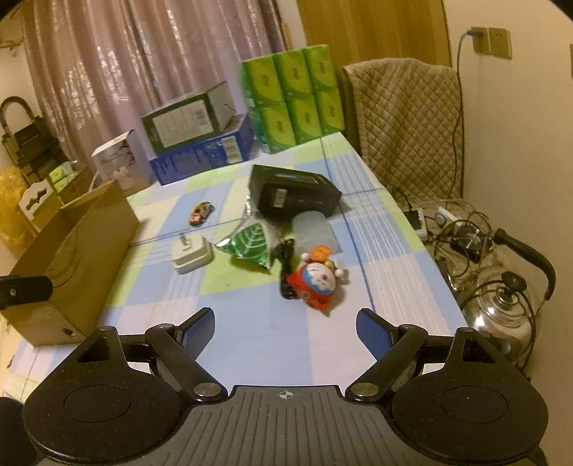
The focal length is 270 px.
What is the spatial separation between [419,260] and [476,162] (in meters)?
0.71

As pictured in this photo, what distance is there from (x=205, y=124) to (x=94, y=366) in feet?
2.23

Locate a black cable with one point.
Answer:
[284, 267]

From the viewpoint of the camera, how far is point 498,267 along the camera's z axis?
424 mm

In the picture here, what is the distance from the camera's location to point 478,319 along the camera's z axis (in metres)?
0.39

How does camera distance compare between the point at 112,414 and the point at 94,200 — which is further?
the point at 94,200

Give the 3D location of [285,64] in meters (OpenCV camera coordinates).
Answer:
(-0.002, -0.460, 0.558)

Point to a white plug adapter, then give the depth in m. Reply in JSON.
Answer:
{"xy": [189, 253], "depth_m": 0.394}

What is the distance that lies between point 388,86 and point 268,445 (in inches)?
34.72

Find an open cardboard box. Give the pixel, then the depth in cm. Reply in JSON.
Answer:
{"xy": [71, 247], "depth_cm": 32.8}

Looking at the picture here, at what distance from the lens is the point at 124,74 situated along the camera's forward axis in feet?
4.03

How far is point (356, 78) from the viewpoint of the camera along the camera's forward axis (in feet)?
2.13

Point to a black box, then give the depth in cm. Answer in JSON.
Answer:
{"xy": [292, 194], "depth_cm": 38.2}

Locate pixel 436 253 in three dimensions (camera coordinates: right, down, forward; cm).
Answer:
(44.2, 1.7, 70.4)

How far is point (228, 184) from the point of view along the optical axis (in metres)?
0.61

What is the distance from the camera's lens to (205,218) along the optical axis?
51.3cm

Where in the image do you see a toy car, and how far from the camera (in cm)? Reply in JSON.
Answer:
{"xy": [201, 212], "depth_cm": 50.6}

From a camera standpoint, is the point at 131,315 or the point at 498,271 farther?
the point at 498,271

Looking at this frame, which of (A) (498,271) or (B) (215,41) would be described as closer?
(A) (498,271)

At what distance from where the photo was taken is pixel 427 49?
2.006 feet

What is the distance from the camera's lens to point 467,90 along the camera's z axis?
2.033 feet

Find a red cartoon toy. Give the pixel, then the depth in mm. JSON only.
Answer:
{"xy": [318, 281], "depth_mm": 276}

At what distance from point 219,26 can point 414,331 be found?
1.74 metres
